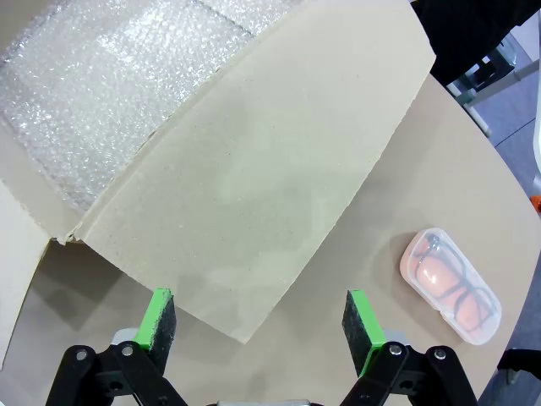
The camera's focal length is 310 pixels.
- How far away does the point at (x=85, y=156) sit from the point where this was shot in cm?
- roughly 21.6 cm
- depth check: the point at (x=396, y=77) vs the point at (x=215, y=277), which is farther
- the point at (x=396, y=77)
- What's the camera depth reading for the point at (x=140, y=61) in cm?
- roughly 23.2 cm
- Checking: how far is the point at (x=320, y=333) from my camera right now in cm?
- roughly 25.1 cm
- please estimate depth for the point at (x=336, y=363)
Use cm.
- roughly 25.2 cm
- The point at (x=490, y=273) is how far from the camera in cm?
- roughly 29.9 cm
